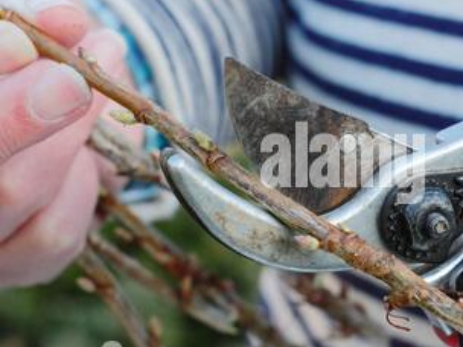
The metal blade at 299,131 measures 1 inch across.
The pruning shears sits 20 inches from the camera.
